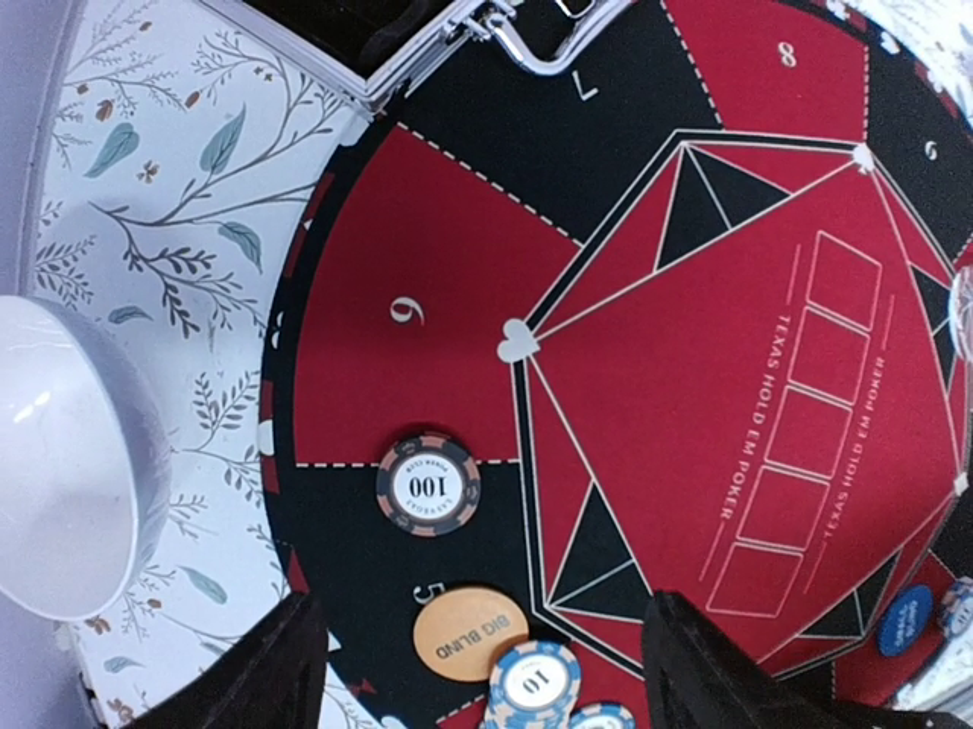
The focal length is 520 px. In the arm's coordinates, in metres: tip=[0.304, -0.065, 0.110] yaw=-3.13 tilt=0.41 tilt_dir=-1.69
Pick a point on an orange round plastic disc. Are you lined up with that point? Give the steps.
Orange round plastic disc: at (469, 632)
Where the gripper would land: (470, 485)
Gap right in the picture: about -0.002 m
Gap up in the picture: about -0.067 m
Picture right, in the arm's axes = (cos(yaw), sin(yaw)) = (cos(-3.13), sin(-3.13)) = (-1.000, -0.012)
Picture up, in the arm's axes = (-sin(yaw), cos(yaw)) = (0.012, -1.000)
Move = gap right * picture right + gap up * picture up = -0.002 * (-1.000, -0.012) + (-0.067) * (0.012, -1.000) = (0.001, 0.067) m
Target = tip + move = (0.304, -0.065) + (0.001, 0.067) = (0.305, 0.002) m
Distance to move = sqrt(0.001^2 + 0.067^2) = 0.067 m
Lined up (within 0.02 m)? 0.067 >= 0.02, so no
